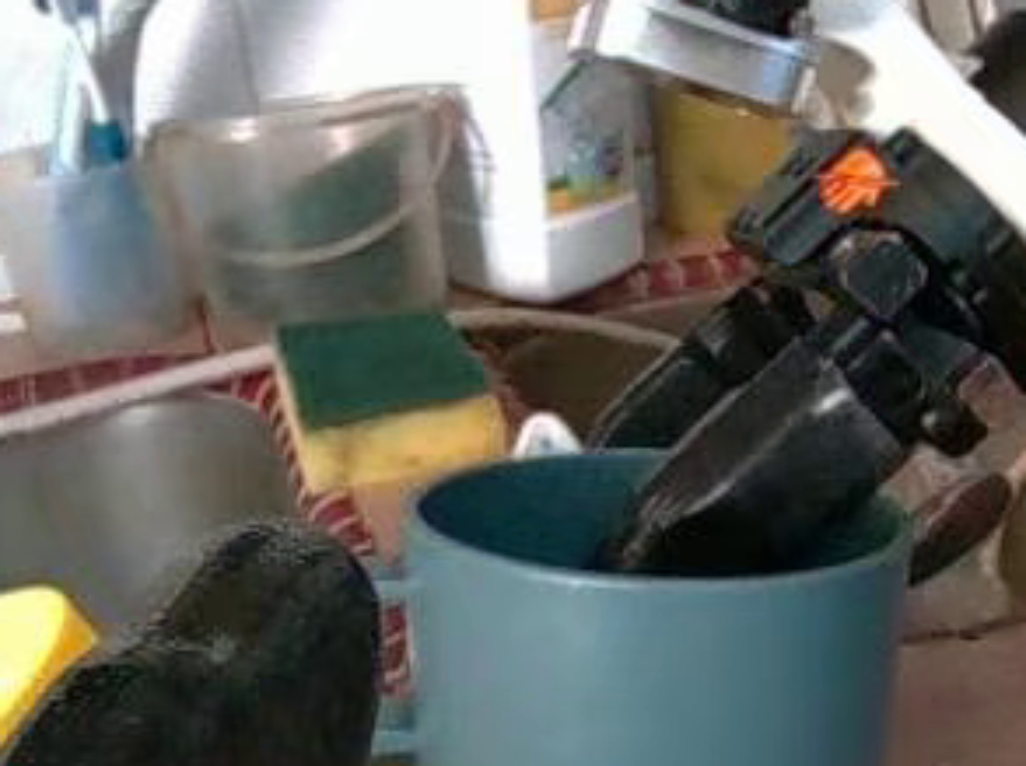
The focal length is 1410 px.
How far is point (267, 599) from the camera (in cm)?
8.9
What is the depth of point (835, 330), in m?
0.240
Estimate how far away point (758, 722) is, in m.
0.207
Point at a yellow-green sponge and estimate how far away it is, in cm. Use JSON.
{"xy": [393, 403], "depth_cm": 46.9}
